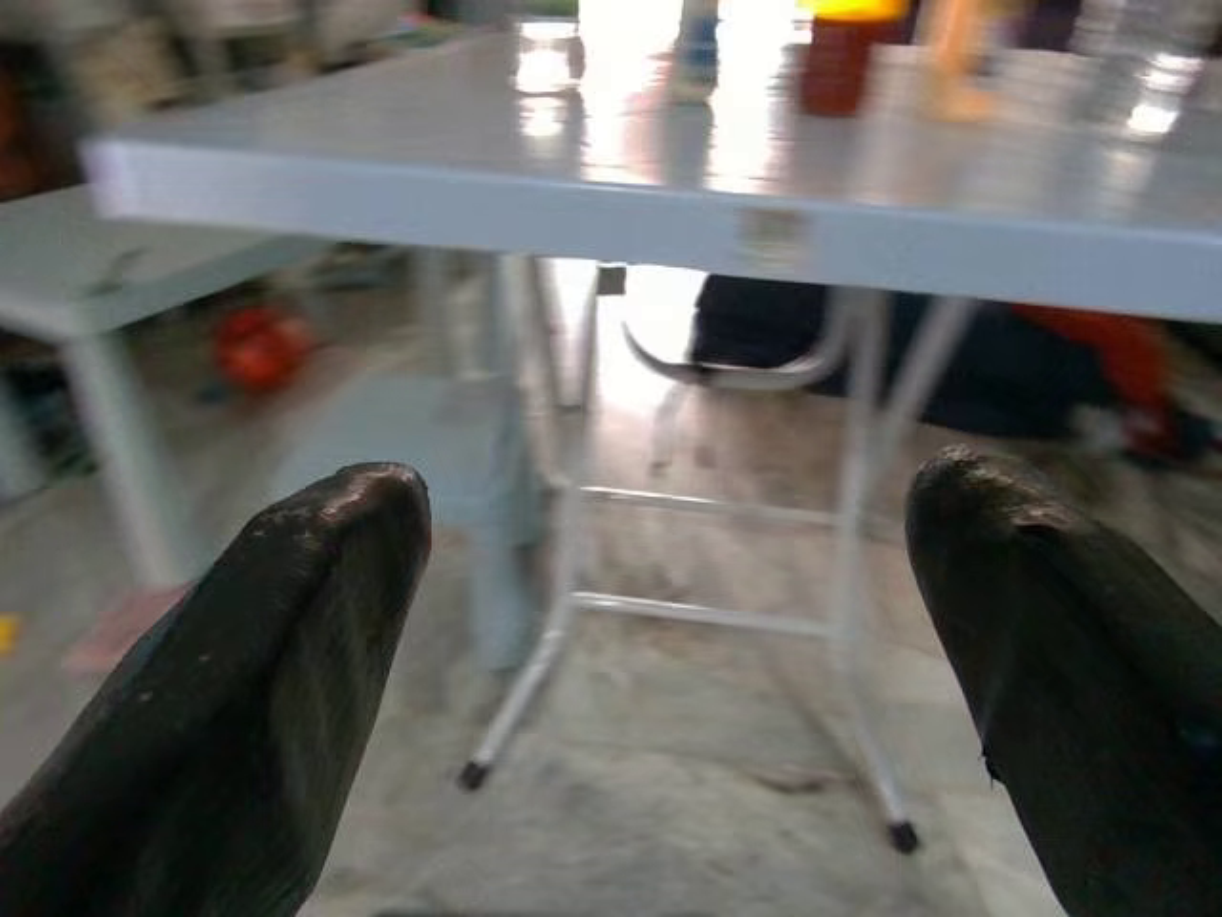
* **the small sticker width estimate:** 34 mm
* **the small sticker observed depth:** 406 mm
